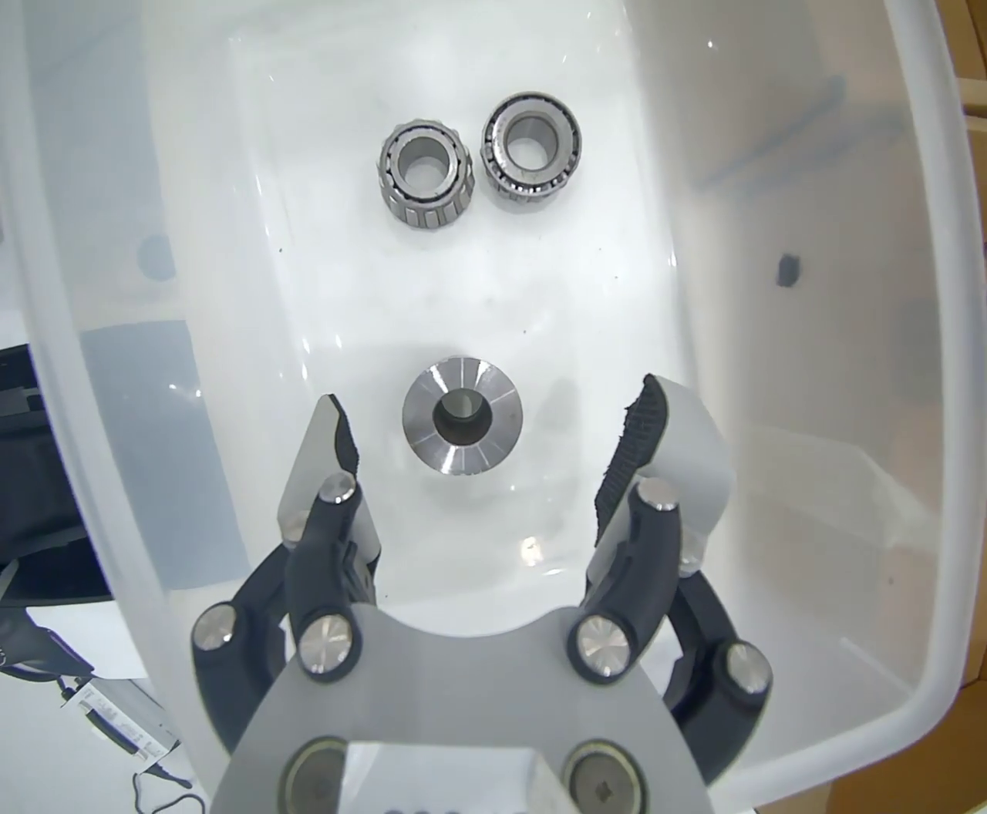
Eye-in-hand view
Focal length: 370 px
the steel roller bearing near 419,142 depth (from camera)	13.7 cm
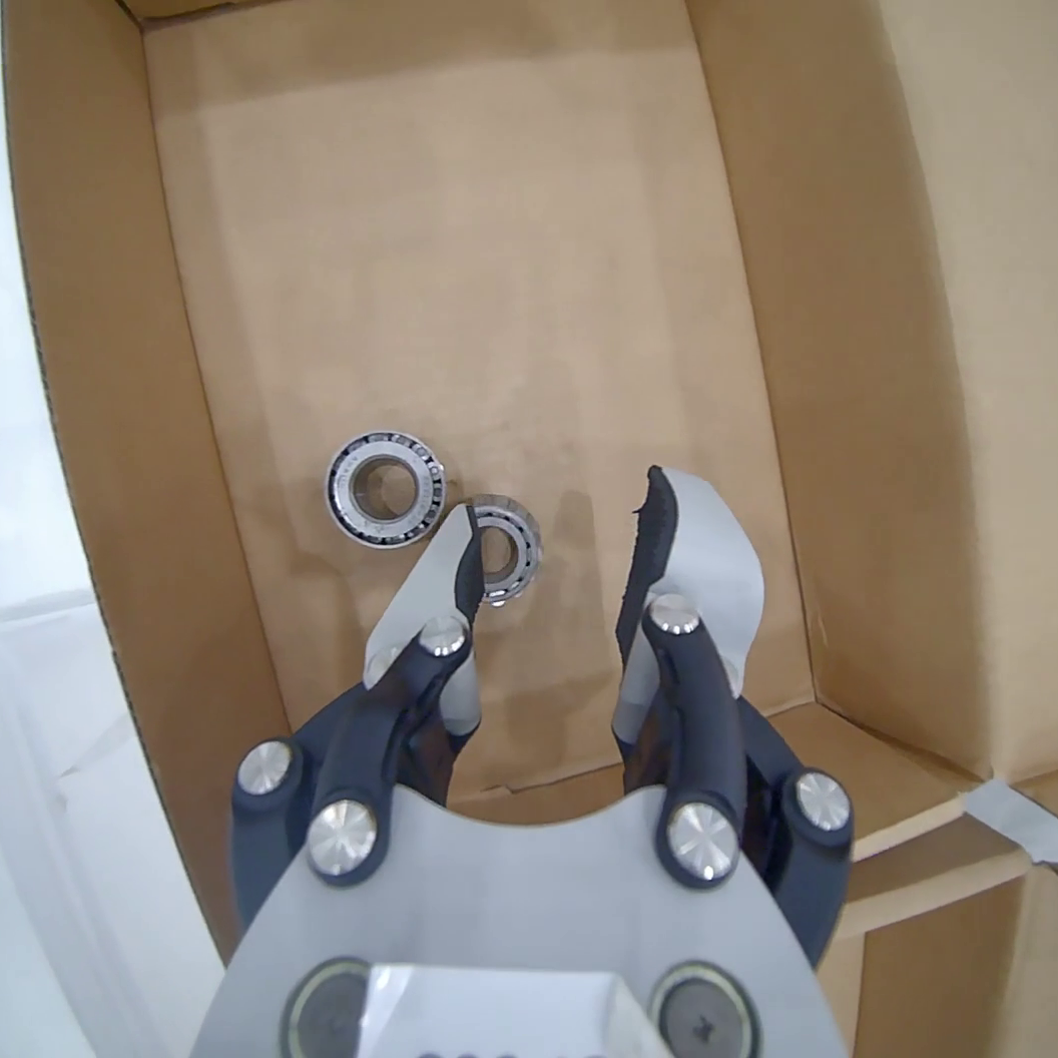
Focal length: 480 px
the steel roller bearing near 380,468 depth (from camera)	16.1 cm
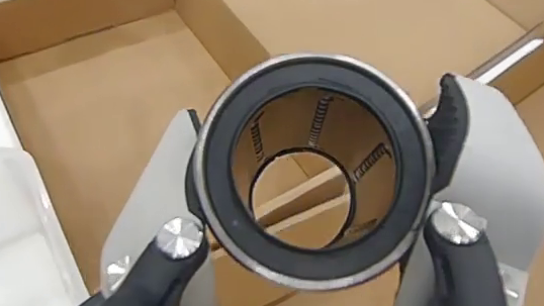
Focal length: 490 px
the large black-lined linear bearing depth (from camera)	11.1 cm
